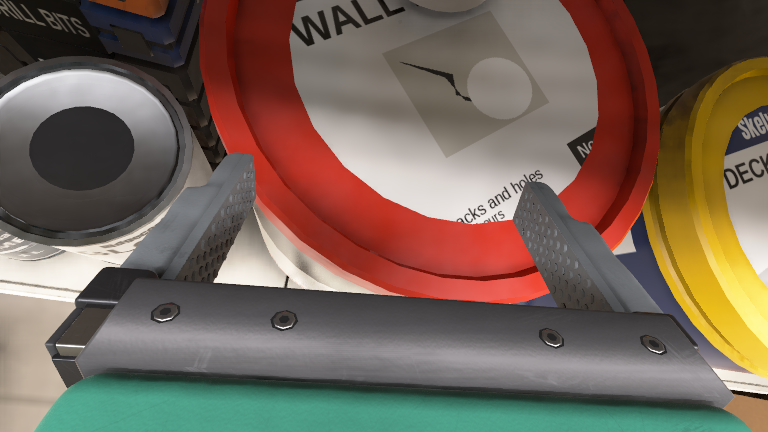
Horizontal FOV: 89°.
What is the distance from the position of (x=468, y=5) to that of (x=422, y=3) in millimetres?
29

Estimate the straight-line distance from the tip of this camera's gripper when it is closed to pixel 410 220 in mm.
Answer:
48

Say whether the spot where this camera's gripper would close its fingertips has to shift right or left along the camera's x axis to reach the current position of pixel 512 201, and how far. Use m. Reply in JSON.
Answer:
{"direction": "right", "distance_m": 0.072}

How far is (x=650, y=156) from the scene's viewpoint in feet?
0.83

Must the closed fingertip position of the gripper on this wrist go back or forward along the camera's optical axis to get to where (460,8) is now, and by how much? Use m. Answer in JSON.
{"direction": "forward", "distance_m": 0.073}

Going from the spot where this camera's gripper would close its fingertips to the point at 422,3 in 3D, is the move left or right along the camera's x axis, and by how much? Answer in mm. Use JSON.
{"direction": "right", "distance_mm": 20}

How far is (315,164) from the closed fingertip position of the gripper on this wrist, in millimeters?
57

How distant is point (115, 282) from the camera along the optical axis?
3.38 inches

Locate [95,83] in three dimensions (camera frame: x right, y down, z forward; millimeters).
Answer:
(-224, -103, 304)

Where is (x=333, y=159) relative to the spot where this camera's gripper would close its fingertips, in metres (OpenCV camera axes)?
(-0.029, -0.018, 0.042)

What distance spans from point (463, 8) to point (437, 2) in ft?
0.06

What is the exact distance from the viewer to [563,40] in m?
0.27

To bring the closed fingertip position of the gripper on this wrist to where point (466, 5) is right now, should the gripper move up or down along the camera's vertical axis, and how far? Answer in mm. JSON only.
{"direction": "up", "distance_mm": 116}

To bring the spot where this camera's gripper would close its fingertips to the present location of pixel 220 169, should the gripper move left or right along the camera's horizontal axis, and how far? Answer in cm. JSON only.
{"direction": "left", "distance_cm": 6.1}

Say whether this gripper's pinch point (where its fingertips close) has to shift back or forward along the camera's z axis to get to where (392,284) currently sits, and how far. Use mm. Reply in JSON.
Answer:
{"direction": "forward", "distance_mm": 27}

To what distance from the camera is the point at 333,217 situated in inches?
7.84

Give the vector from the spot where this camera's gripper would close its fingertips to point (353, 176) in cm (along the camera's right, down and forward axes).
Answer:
(-1.9, -0.9, 4.3)

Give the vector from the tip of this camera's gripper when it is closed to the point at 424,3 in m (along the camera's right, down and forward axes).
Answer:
(0.021, -0.114, 0.066)

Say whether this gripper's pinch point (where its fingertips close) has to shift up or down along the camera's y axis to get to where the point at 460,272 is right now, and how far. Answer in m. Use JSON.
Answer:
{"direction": "down", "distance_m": 0.042}
